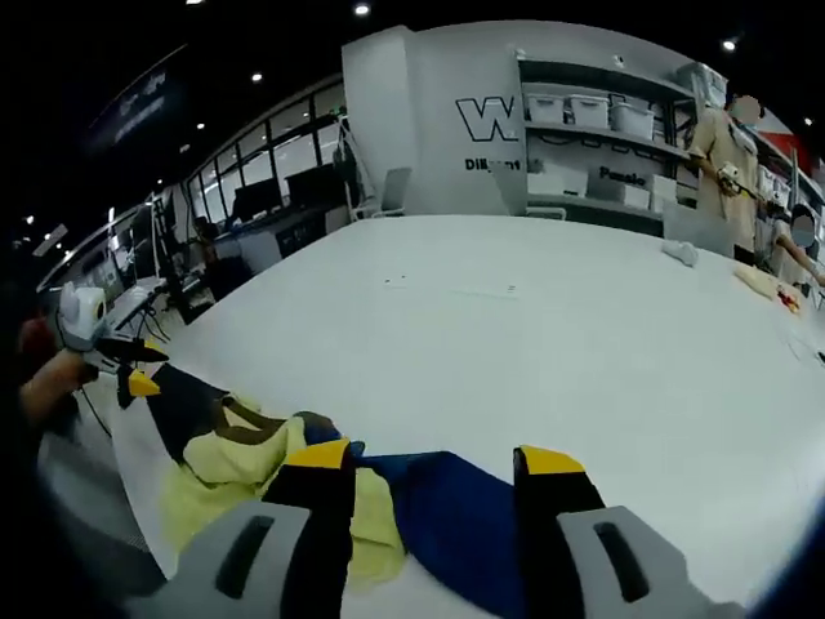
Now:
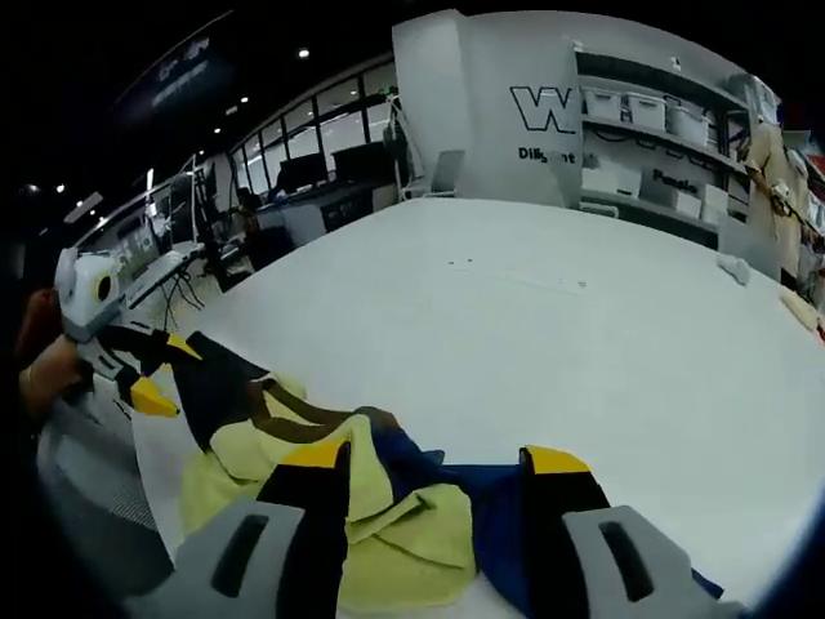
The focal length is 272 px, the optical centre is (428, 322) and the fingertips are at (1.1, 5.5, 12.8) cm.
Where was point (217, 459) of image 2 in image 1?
[189, 468]
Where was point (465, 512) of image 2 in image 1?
[386, 495]
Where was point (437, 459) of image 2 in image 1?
[358, 450]
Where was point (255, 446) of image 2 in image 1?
[219, 452]
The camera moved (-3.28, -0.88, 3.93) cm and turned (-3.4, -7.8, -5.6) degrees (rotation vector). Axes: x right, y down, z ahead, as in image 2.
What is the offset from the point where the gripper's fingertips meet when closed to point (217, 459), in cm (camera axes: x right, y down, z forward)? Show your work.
In image 1: (189, 468)
Lens distortion: too large to triangulate
Estimated depth ≈ 17.3 cm
Right of the camera ≈ -19.9 cm
Down from the camera ≈ 12.9 cm
From the fingertips = (right, down, depth) - fingertips = (-19.9, 12.9, 17.3) - (1.1, 5.5, 12.8) = (-21.0, 7.4, 4.5) cm
Is that point where the fingertips would close? no
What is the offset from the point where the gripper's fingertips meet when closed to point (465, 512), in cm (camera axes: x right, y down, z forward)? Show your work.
In image 1: (386, 495)
Lens distortion: too large to triangulate
Estimated depth ≈ 14.5 cm
Right of the camera ≈ 2.5 cm
Down from the camera ≈ 12.4 cm
From the fingertips = (right, down, depth) - fingertips = (2.5, 12.4, 14.5) - (1.1, 5.5, 12.8) = (1.4, 6.9, 1.7) cm
Is that point where the fingertips would close? no
